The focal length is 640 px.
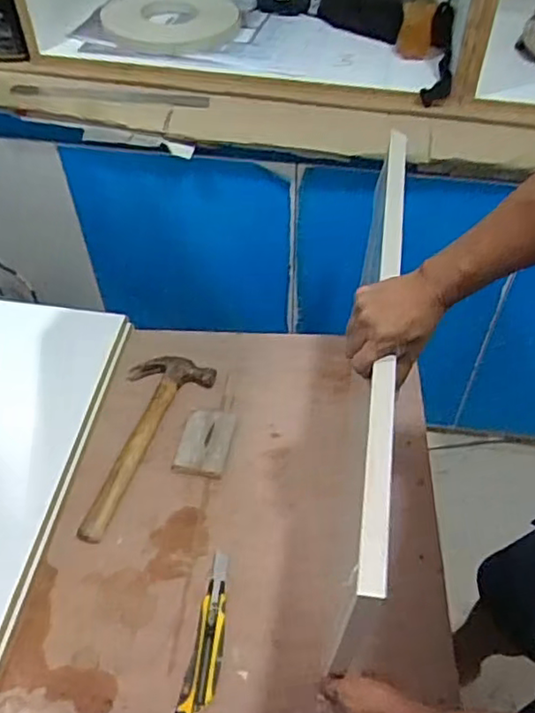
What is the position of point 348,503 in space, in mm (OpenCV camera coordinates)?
(118, 213, 917)

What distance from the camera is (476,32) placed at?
0.917 m

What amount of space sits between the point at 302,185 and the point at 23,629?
799mm

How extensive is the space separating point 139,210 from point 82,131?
189 mm

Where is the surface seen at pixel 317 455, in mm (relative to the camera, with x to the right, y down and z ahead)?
(77, 152, 969)

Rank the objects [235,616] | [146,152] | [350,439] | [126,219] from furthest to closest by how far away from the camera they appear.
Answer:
[126,219], [146,152], [350,439], [235,616]

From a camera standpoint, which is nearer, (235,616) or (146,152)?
(235,616)

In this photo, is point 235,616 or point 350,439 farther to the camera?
point 350,439

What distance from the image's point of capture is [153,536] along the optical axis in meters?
0.891

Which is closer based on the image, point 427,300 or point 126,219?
point 427,300

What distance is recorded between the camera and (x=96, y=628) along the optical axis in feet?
2.695

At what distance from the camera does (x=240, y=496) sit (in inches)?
36.46

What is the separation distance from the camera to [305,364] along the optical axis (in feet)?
3.540

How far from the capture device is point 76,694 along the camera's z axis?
0.774 metres

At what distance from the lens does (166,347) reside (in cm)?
107.5

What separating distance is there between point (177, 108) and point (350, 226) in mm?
364

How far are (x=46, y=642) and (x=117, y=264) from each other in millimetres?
764

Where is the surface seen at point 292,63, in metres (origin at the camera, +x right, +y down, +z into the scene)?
(0.044, -0.504, 1.091)

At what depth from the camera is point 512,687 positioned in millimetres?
1194

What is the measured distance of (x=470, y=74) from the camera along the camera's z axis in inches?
38.48

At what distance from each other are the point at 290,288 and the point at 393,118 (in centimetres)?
39.8

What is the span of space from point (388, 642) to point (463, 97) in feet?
2.716

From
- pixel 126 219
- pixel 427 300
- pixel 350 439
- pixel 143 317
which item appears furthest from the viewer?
pixel 143 317
